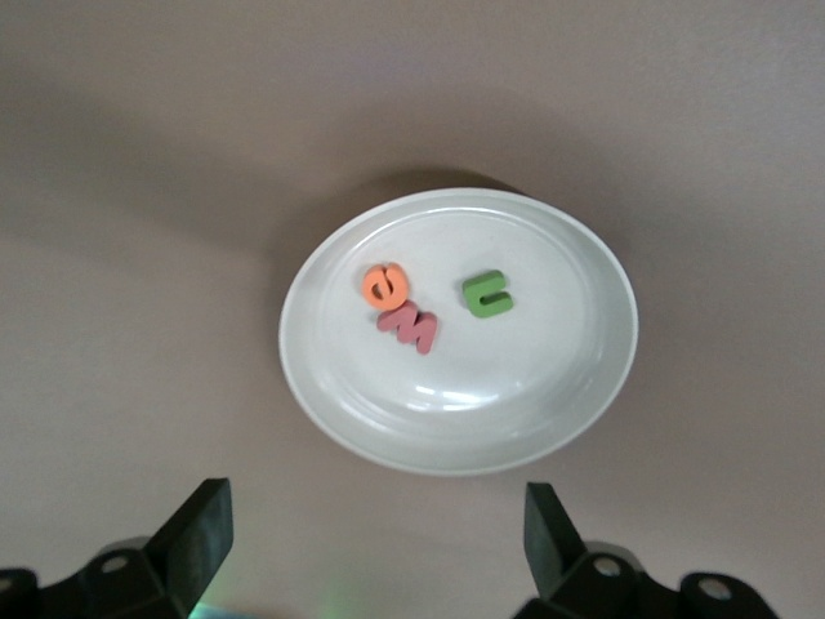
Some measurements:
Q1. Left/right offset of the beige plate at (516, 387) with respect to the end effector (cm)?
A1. Right 7.6 centimetres

